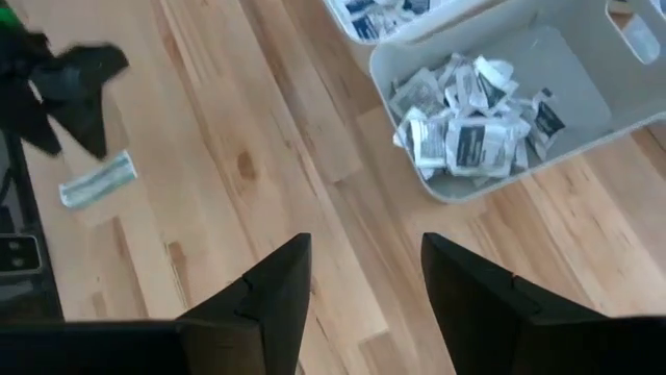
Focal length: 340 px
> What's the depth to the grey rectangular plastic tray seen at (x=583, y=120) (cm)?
29.8 cm
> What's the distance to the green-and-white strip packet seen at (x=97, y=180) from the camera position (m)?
0.378 m
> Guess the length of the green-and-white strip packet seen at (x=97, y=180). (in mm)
93 mm
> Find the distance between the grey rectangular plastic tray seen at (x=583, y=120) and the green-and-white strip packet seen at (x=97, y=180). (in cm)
50.1 cm
